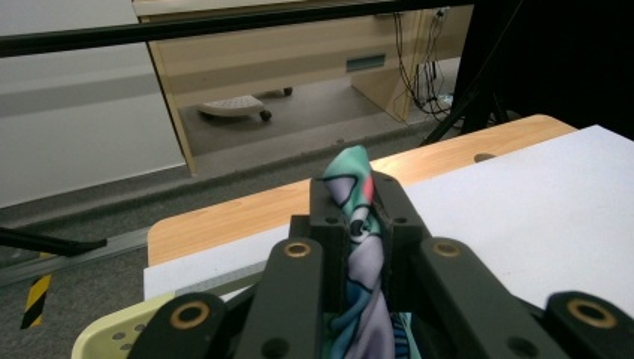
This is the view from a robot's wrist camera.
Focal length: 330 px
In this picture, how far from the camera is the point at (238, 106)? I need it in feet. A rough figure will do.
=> 6 feet
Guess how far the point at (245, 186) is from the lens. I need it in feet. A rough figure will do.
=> 5 feet
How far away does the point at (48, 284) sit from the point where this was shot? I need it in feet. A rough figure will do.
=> 3 feet
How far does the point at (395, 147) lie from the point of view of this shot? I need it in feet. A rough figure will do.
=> 5 feet
